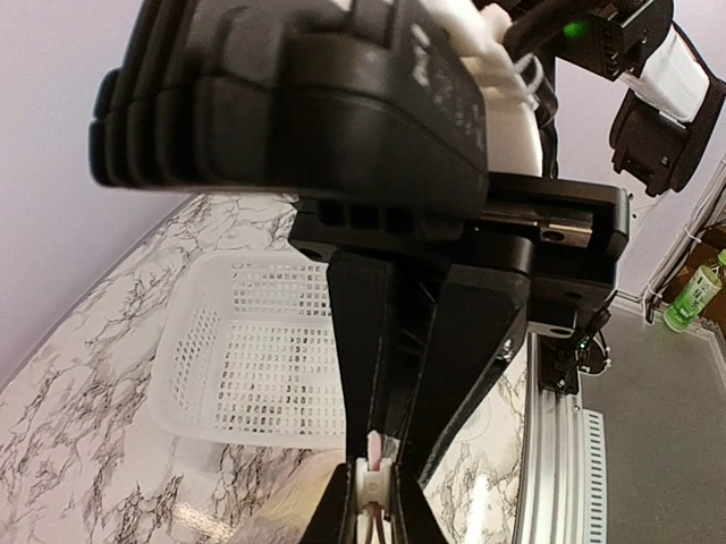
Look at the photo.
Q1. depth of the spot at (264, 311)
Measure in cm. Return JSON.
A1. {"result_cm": 55.9}

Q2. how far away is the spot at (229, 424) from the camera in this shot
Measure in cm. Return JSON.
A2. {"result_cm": 42.1}

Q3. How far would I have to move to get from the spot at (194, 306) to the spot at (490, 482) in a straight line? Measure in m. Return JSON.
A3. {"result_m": 0.431}

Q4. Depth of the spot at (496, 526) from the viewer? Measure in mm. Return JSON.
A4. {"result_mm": 364}

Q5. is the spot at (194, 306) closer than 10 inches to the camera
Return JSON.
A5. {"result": false}

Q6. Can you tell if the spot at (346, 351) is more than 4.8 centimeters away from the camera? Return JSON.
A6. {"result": true}

